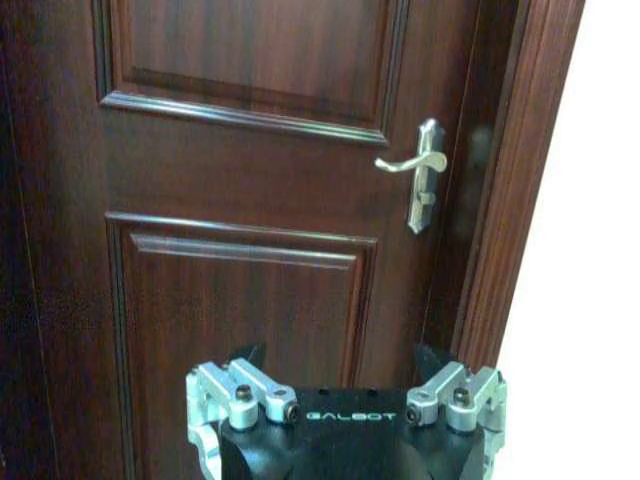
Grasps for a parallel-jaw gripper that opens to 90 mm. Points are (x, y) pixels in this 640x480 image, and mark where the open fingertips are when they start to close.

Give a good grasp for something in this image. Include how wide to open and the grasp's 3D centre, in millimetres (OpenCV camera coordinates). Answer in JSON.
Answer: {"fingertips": [[404, 173], [405, 146]], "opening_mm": 33, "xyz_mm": [132, -102, 533]}

